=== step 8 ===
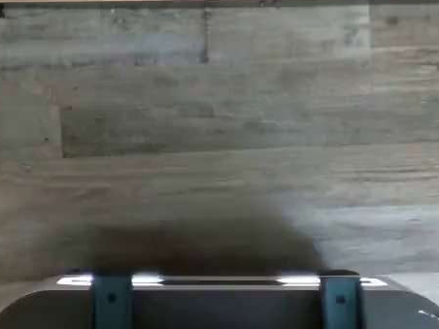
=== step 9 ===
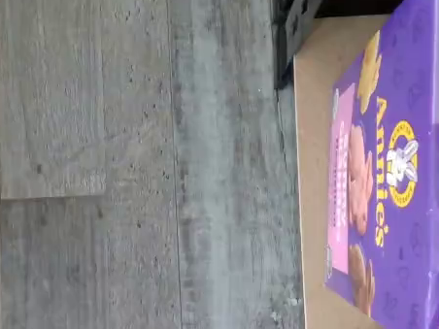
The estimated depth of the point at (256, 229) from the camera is 47 cm.
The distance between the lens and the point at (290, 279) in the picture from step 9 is 47 cm.
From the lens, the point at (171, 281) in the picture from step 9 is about 47 cm away.
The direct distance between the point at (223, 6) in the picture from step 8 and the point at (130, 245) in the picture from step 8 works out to 42 cm.
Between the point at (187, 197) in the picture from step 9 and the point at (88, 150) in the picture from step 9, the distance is 9 cm.
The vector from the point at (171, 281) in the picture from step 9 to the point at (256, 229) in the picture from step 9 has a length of 8 cm.
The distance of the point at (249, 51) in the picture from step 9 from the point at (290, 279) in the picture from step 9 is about 19 cm.
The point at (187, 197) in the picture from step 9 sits 47 cm from the camera.
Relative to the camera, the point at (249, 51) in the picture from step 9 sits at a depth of 49 cm.
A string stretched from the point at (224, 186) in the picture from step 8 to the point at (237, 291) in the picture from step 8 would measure 34 cm.
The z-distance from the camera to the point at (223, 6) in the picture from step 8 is 96 cm.
